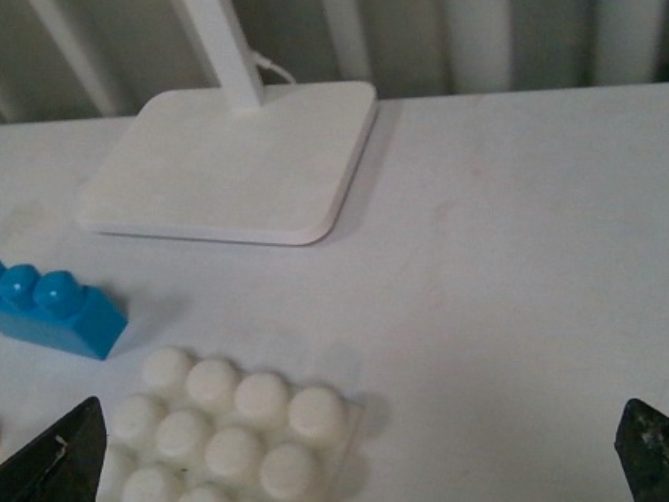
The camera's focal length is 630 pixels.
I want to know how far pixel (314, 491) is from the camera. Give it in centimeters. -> 27.8
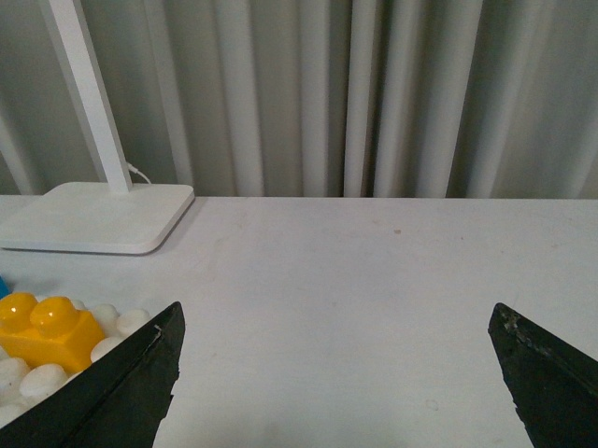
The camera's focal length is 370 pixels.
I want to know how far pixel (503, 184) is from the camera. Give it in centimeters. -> 57.8
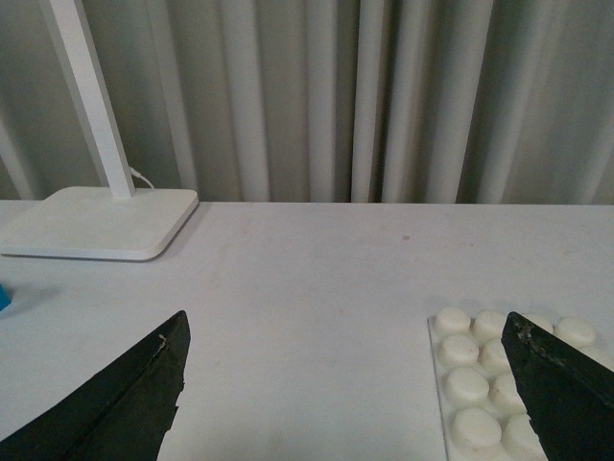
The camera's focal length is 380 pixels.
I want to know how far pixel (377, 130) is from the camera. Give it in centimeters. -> 53.2
